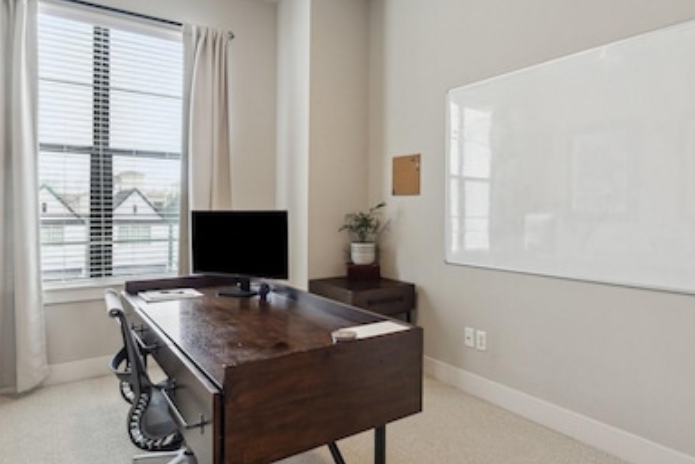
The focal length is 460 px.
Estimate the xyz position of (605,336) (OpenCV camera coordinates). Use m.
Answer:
(1.32, 0.53, 2.41)

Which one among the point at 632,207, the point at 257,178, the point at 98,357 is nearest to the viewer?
the point at 632,207

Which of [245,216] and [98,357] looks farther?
[98,357]

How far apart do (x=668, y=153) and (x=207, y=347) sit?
7.10 ft

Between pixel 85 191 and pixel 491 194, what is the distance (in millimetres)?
2837

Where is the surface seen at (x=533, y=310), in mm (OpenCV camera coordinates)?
(1087, 457, 2745)

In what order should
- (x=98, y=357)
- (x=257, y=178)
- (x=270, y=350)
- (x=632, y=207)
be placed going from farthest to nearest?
1. (x=257, y=178)
2. (x=98, y=357)
3. (x=632, y=207)
4. (x=270, y=350)

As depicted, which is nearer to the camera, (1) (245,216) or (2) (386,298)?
(1) (245,216)

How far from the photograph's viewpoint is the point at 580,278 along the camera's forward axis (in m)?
2.50

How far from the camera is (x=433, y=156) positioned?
3.35m

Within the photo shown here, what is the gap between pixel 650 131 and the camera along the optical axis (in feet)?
7.19

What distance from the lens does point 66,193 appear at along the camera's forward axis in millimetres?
3205

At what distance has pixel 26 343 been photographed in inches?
115

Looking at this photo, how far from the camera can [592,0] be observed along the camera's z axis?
2.39 meters

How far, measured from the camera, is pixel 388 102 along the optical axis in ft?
12.2

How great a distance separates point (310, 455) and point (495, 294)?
147 cm

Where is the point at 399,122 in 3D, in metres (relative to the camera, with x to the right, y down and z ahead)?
(0.40, -0.87, 3.62)

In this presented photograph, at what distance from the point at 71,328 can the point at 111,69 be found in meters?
1.91

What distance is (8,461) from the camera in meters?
2.22

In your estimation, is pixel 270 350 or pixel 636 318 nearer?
pixel 270 350

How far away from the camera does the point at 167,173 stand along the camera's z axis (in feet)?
11.8

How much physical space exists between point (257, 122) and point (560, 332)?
9.27ft

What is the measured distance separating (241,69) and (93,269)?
1994 mm
